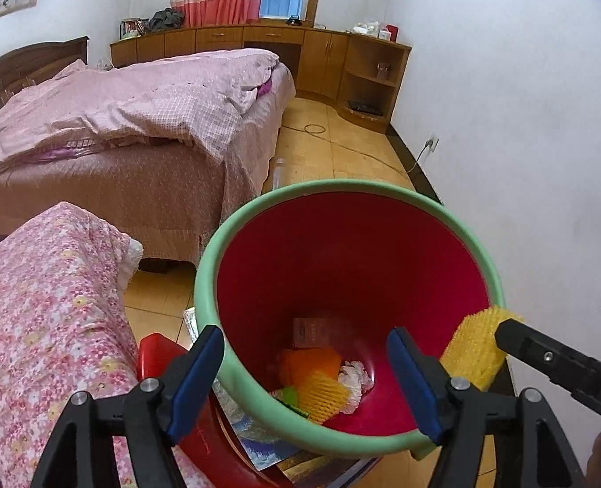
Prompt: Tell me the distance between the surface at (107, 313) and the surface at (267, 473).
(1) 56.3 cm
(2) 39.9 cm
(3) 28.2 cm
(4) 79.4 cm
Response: 3

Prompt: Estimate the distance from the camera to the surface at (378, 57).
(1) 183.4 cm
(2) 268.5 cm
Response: 1

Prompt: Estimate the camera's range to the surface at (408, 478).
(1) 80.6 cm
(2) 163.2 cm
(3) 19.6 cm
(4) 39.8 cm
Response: 4

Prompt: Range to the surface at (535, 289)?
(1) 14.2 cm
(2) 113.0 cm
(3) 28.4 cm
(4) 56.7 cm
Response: 4

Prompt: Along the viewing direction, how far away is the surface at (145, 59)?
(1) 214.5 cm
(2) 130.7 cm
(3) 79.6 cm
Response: 1

